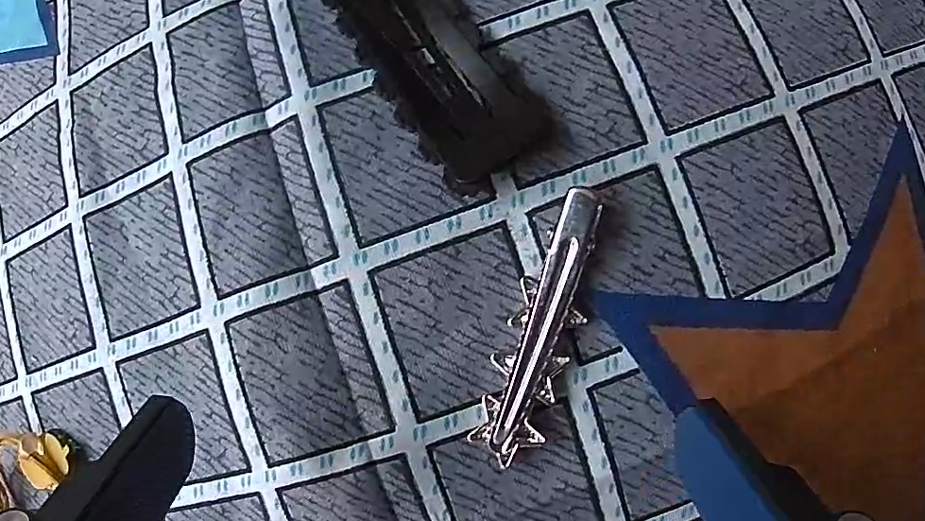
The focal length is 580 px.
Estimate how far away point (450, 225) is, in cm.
13.6
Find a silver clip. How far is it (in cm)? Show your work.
Pixel: (528, 371)
Opposite edges: (497, 461), (588, 189)
Span in pixels = √((588 − 497)² + (461 − 189)²) = 287 px
Physical span ≈ 6.5 cm
Distance from the camera = focal length × physical span / span in pixels = 580 × 6.5 / 287 = 13.1 cm
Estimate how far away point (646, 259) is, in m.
0.129
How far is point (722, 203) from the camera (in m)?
0.128
